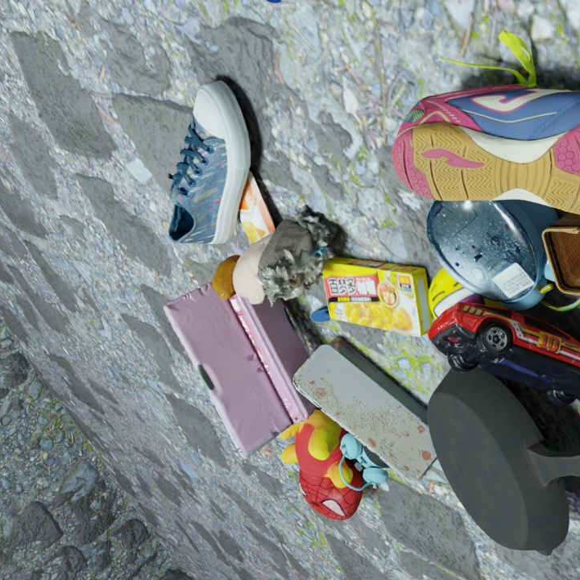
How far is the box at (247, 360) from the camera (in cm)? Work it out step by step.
Edges: (203, 284), (281, 431)
Physical size across the line of sight: about 22.2 cm
Size in the image = sqrt((281 - 203)^2 + (431 - 284)^2) = 166 px
Focal length: about 740 px
Depth = focal length * physical size / size in the image = 740 * 22.2 / 166 = 99.0 cm
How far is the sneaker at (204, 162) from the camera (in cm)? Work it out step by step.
Edges: (223, 81), (183, 242)
Physical size across the line of sight: about 19.9 cm
Size in the image = sqrt((223 - 183)^2 + (242 - 81)^2) = 166 px
Depth = focal length * physical size / size in the image = 740 * 19.9 / 166 = 88.7 cm
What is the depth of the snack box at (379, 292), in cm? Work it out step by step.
Edges: (311, 313), (428, 330)
Physical size across the line of sight: about 13.7 cm
Size in the image = sqrt((428 - 311)^2 + (330 - 313)^2) = 118 px
Depth = focal length * physical size / size in the image = 740 * 13.7 / 118 = 85.9 cm
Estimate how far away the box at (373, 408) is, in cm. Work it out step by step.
Edges: (310, 355), (436, 460)
Physical size across the line of sight: about 22.3 cm
Size in the image = sqrt((436 - 310)^2 + (460 - 355)^2) = 164 px
Depth = focal length * physical size / size in the image = 740 * 22.3 / 164 = 100.6 cm
